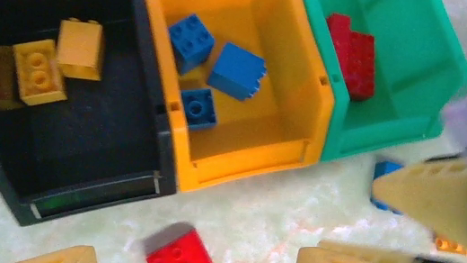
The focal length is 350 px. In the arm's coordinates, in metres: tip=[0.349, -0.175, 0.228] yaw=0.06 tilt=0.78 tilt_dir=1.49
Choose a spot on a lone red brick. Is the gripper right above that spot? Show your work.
Lone red brick: at (177, 260)
Going straight down, the gripper lands at: (163, 229)
Gap right in the image ≈ 0.011 m
Gap up in the image ≈ -0.024 m
Image right, in the arm's axes = (cos(yaw), sin(yaw)) = (cos(0.06), sin(0.06)) = (0.998, 0.060)
Image up, in the arm's axes = (-sin(yaw), cos(yaw)) = (-0.060, 0.998)
Move = gap right * image right + gap up * image up = 0.011 * (0.998, 0.060) + (-0.024) * (-0.060, 0.998) = (0.012, -0.023) m
Goal = tip + move = (0.349, -0.175) + (0.012, -0.023) = (0.361, -0.198) m
Distance to move = sqrt(0.012^2 + (-0.023)^2) = 0.026 m
Lined up (within 0.02 m)? 0.026 >= 0.02, so no
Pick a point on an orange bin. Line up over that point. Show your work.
Orange bin: at (246, 163)
Going straight down, the gripper lands at: (163, 229)
Gap right in the image ≈ 0.061 m
Gap up in the image ≈ 0.051 m
Image right, in the arm's axes = (cos(yaw), sin(yaw)) = (cos(0.06), sin(0.06)) = (0.998, 0.060)
Image up, in the arm's axes = (-sin(yaw), cos(yaw)) = (-0.060, 0.998)
Move = gap right * image right + gap up * image up = 0.061 * (0.998, 0.060) + 0.051 * (-0.060, 0.998) = (0.058, 0.055) m
Goal = tip + move = (0.349, -0.175) + (0.058, 0.055) = (0.407, -0.120) m
Distance to move = sqrt(0.058^2 + 0.055^2) = 0.080 m
Lined up to begin with (within 0.02 m)? 0.080 >= 0.02, so no
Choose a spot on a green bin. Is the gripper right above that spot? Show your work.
Green bin: at (381, 131)
Going straight down, the gripper lands at: (163, 229)
Gap right in the image ≈ 0.178 m
Gap up in the image ≈ 0.081 m
Image right, in the arm's axes = (cos(yaw), sin(yaw)) = (cos(0.06), sin(0.06)) = (0.998, 0.060)
Image up, in the arm's axes = (-sin(yaw), cos(yaw)) = (-0.060, 0.998)
Move = gap right * image right + gap up * image up = 0.178 * (0.998, 0.060) + 0.081 * (-0.060, 0.998) = (0.173, 0.092) m
Goal = tip + move = (0.349, -0.175) + (0.173, 0.092) = (0.522, -0.083) m
Distance to move = sqrt(0.173^2 + 0.092^2) = 0.196 m
Lined up (within 0.02 m)? 0.196 >= 0.02, so no
